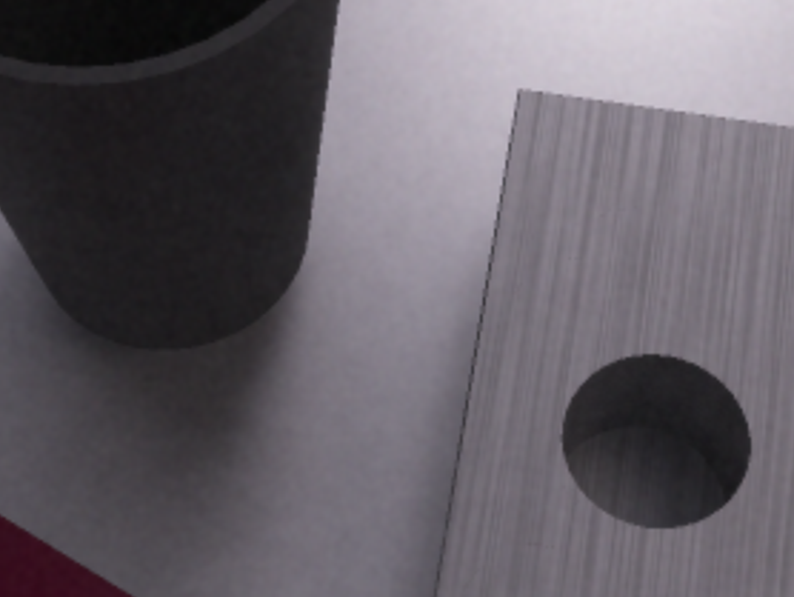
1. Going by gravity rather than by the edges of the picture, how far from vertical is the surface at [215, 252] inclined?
approximately 6°
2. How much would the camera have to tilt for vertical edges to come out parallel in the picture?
approximately 63°
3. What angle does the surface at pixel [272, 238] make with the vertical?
approximately 6°
